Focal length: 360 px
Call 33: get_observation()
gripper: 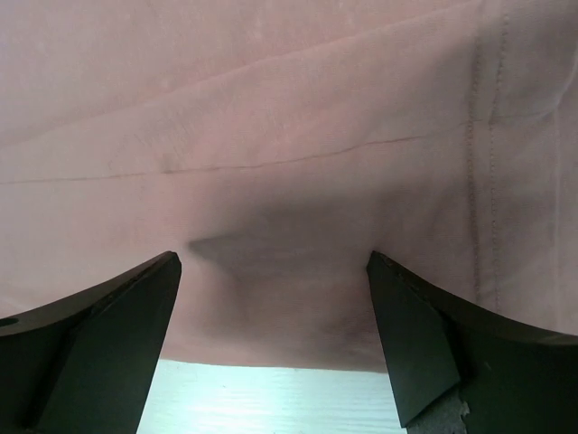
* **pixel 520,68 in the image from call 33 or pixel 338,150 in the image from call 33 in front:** pixel 520,68 in the image from call 33
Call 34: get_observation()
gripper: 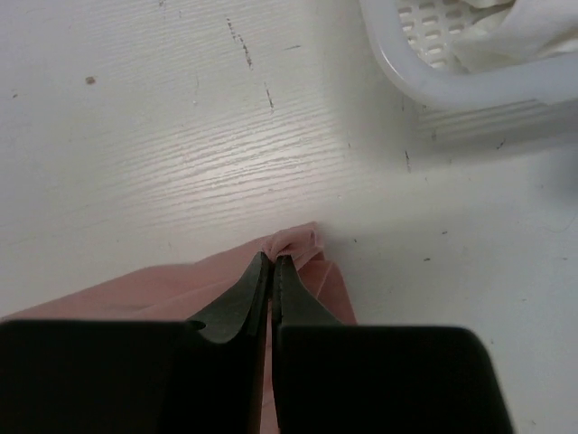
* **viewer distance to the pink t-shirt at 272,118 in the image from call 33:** 137 mm
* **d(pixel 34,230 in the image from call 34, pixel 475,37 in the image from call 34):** 311 mm
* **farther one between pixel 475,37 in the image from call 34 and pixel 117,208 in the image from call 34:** pixel 117,208 in the image from call 34
